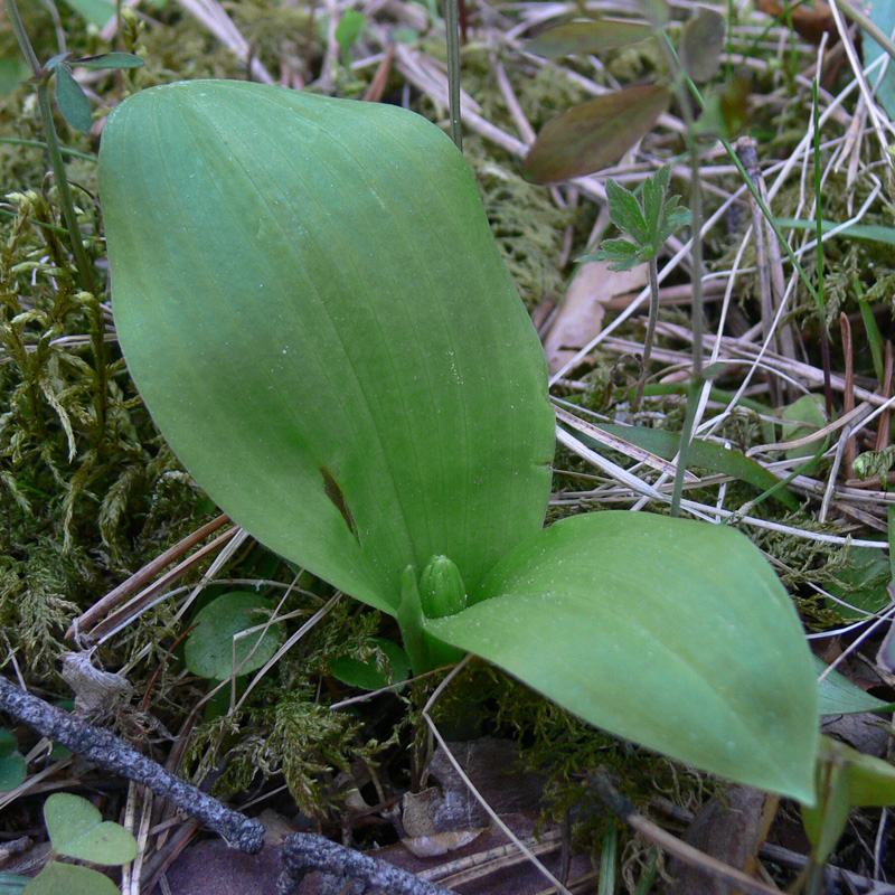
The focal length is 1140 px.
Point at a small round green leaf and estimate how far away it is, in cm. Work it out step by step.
Location: (223, 632)
Edges: (190, 670), (272, 603)
Size in the image = sqrt((272 - 190)^2 + (670 - 603)^2) = 106 px
Actual size: about 2.2 cm
Distance from the camera = focal length * actual size / size in the image = 1140 * 2.2 / 106 = 23.7 cm
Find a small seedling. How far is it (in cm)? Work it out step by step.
Location: (418, 422)
Edges: (116, 114), (799, 797)
Size in the image = sqrt((799 - 116)^2 + (797 - 114)^2) = 966 px
Actual size: about 17.2 cm
Distance from the camera = focal length * actual size / size in the image = 1140 * 17.2 / 966 = 20.3 cm
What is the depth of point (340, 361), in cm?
20.6
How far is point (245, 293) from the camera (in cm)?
20.0
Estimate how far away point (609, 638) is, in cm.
17.5
